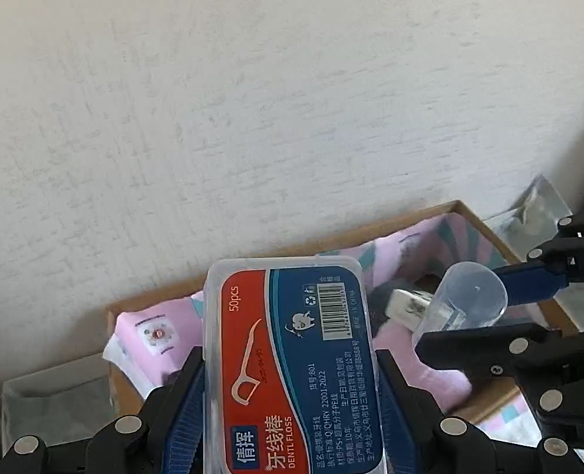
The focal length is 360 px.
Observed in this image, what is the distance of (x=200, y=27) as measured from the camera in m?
0.16

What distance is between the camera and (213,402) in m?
0.10

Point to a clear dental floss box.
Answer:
(292, 376)

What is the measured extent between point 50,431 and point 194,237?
0.795 ft

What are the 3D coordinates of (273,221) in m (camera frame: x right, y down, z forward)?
(-0.013, -0.011, 0.259)

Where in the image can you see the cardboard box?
(469,214)

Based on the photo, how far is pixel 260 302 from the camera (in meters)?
0.12

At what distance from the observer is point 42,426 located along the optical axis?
0.25m

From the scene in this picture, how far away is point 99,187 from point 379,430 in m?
0.20

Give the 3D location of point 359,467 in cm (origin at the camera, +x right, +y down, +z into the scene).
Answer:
(2.0, 6.7, 8.9)

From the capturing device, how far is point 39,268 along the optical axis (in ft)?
0.71

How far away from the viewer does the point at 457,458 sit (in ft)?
0.20

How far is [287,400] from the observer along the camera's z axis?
0.10 m

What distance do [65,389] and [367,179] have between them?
0.34m

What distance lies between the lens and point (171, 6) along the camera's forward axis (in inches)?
5.97

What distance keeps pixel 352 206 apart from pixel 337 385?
0.19 m

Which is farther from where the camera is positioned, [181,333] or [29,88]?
[181,333]

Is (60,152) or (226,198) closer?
(60,152)

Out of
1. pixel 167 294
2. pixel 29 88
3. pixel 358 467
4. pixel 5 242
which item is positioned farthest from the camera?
pixel 167 294
